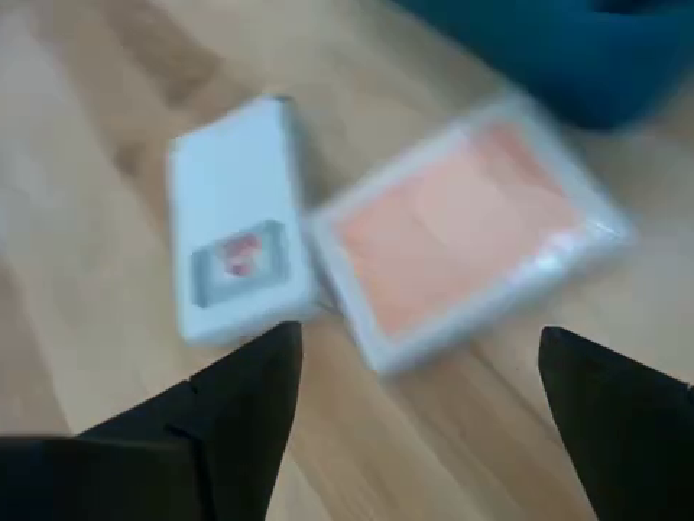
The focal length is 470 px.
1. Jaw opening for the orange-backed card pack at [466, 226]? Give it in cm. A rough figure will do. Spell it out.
nine centimetres
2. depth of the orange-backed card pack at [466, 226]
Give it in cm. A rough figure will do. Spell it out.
sixteen centimetres
